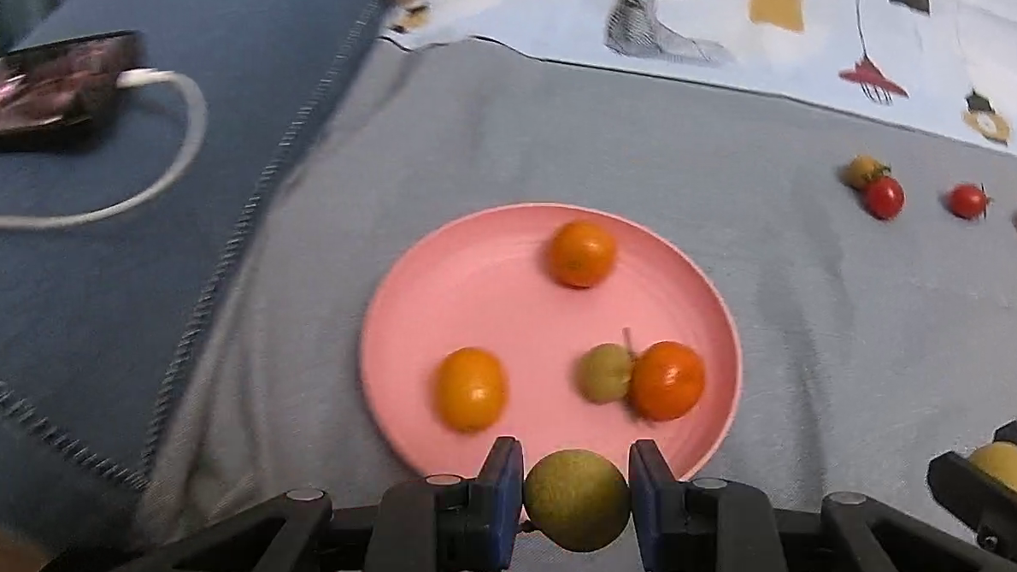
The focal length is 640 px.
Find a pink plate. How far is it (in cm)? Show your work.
Pixel: (426, 310)
Endpoints: (360, 339), (738, 340)
Span in pixels = sqrt((738 - 360)^2 + (340 - 339)^2) = 378 px
Real span: about 19.8 cm
Distance from the camera = focal length * real span / span in pixels = 640 * 19.8 / 378 = 33.5 cm
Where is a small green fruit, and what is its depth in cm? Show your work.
Pixel: (605, 374)
Endpoints: (597, 404), (607, 343)
Span in pixels = sqrt((607 - 597)^2 + (404 - 343)^2) = 62 px
Real span: about 3.2 cm
Distance from the camera = focal length * real span / span in pixels = 640 * 3.2 / 62 = 33.0 cm
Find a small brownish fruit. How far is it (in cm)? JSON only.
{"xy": [861, 169], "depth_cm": 45.4}
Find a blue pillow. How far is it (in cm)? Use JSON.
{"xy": [161, 153], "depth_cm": 24.5}
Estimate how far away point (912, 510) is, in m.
0.298
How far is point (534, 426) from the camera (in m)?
0.314
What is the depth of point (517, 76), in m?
0.499
